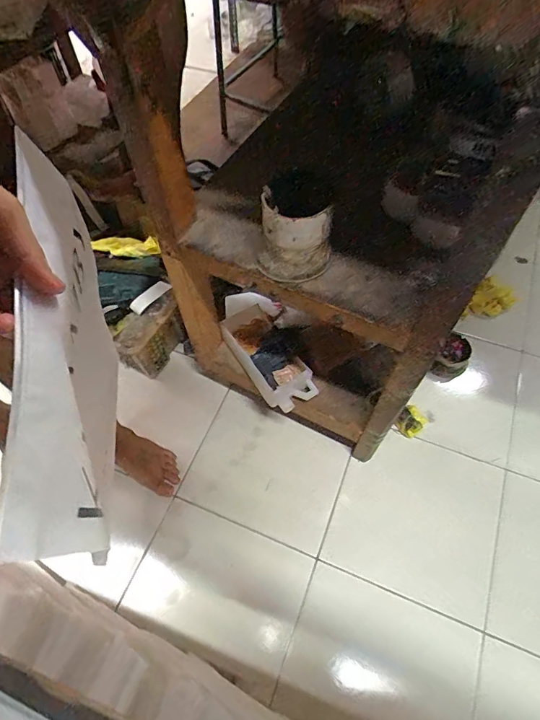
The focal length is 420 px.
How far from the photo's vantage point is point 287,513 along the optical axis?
0.807 meters

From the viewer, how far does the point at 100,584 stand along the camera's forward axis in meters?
0.773

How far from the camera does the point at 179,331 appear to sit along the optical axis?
965 mm

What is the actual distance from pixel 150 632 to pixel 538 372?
1025 millimetres

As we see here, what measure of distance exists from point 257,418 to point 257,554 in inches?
10.37

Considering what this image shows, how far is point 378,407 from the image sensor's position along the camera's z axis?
28.23 inches

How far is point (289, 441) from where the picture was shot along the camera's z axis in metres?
0.863

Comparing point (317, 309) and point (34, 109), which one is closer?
point (317, 309)

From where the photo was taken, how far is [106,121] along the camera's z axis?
116.8 cm

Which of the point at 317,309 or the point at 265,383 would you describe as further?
the point at 265,383

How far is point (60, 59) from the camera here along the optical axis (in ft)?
3.980

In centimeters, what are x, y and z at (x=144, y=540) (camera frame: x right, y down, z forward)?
(-23.7, 34.3, 79.4)

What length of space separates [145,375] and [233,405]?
21.4 centimetres

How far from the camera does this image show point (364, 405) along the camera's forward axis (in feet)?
2.419

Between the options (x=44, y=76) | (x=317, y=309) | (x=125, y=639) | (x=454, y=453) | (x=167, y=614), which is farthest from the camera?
(x=44, y=76)

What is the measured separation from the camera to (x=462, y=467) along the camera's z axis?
830 millimetres

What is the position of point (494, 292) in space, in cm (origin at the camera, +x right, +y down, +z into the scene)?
(54.0, -16.3, 101.1)

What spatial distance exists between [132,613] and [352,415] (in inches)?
20.21

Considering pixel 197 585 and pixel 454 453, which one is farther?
pixel 454 453

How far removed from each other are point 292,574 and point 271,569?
3.9 centimetres

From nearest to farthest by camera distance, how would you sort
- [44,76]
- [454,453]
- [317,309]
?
[317,309] < [454,453] < [44,76]

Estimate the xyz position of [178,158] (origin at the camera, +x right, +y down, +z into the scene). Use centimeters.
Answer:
(-11.7, -25.9, 53.9)

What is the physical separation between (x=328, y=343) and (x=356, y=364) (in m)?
0.071
